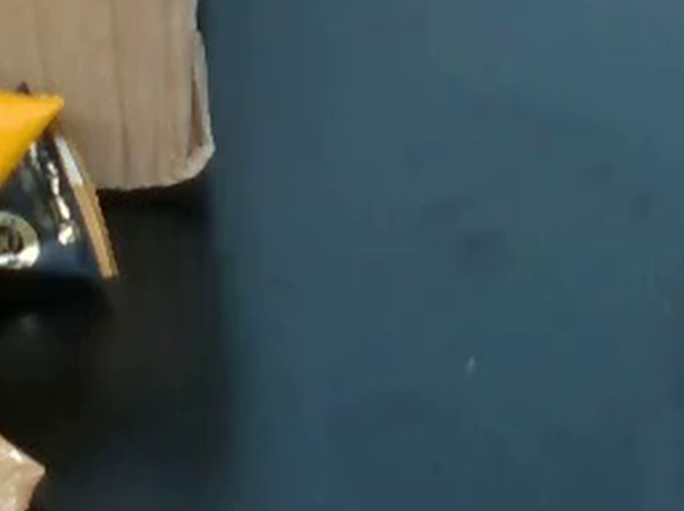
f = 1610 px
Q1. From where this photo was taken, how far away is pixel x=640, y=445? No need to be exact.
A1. It's about 42cm away.

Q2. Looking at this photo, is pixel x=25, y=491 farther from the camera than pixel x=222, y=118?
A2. Nope

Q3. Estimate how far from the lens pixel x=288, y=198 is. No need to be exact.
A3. I'd estimate 49cm.

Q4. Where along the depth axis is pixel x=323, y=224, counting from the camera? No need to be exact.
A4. That's 49cm.

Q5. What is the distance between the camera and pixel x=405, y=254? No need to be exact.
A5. It's roughly 48cm from the lens.

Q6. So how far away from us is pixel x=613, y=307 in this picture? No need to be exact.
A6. Maybe 46cm.

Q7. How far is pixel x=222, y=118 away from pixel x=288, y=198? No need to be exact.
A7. My estimate is 5cm.

